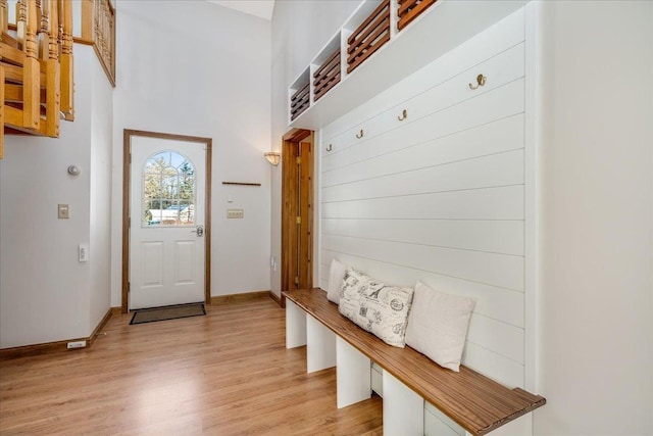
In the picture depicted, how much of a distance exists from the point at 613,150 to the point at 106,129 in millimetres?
4122

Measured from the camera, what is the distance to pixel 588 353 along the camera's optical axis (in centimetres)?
101

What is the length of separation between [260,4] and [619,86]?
15.0ft

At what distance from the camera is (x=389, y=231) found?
1985 mm

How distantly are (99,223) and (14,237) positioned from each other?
0.61 m

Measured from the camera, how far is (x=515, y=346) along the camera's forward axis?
1.22m

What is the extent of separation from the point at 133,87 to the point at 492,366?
447cm

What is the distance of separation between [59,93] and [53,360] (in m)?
2.12

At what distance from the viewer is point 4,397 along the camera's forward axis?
1981 mm

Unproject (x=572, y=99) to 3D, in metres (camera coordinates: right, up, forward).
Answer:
(0.85, 0.41, 1.05)

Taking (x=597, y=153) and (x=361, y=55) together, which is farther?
(x=361, y=55)

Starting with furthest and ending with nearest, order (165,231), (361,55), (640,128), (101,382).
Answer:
(165,231), (101,382), (361,55), (640,128)

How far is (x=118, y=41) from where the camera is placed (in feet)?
12.0

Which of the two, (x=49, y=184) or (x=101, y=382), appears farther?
(x=49, y=184)

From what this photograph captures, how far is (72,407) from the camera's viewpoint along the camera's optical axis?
188cm

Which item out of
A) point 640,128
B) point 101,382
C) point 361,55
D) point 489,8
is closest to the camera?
point 640,128

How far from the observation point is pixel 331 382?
2176 mm

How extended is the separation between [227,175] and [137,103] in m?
1.33

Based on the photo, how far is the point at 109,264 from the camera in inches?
138

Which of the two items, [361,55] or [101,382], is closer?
[361,55]

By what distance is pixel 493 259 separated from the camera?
1.31 meters

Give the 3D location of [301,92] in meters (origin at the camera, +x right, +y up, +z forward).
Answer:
(-0.22, 1.12, 2.72)

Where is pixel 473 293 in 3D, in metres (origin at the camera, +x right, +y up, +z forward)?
(0.68, -0.35, 1.39)
